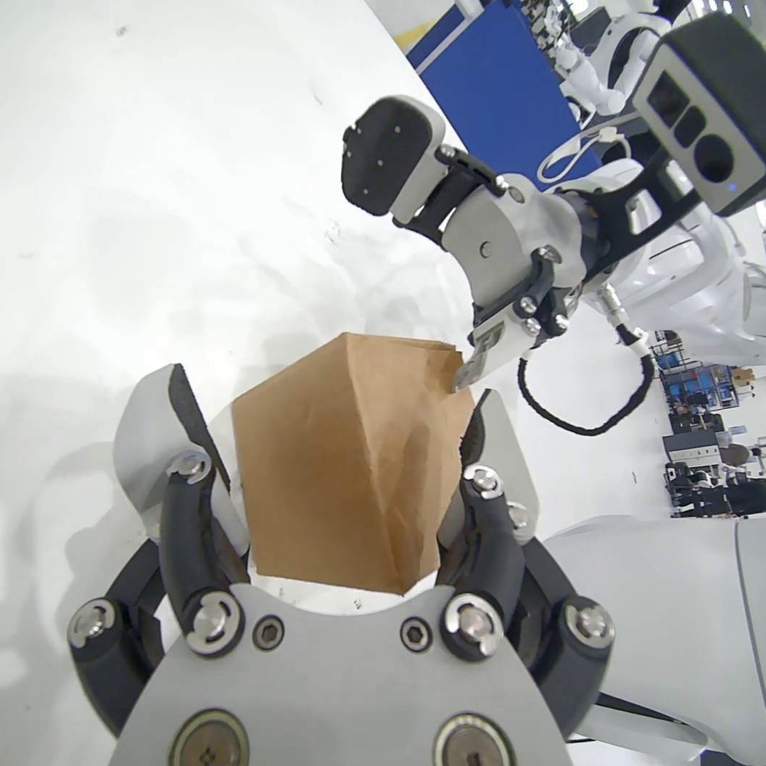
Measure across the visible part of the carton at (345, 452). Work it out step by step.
Actual span ≈ 8.4 cm
Endpoints: (325, 583), (363, 335)
Apparent span = sqrt((363 - 325)^2 + (583 - 335)^2) = 251 px
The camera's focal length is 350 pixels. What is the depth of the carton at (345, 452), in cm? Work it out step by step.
Depth = focal length * actual span / apparent span = 350 * 8.4 / 251 = 11.7 cm
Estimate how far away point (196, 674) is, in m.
0.051
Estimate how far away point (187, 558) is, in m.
0.068
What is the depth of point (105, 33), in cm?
17.0
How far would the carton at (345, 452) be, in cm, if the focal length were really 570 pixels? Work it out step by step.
Depth = focal length * actual span / apparent span = 570 * 8.4 / 251 = 19.1 cm
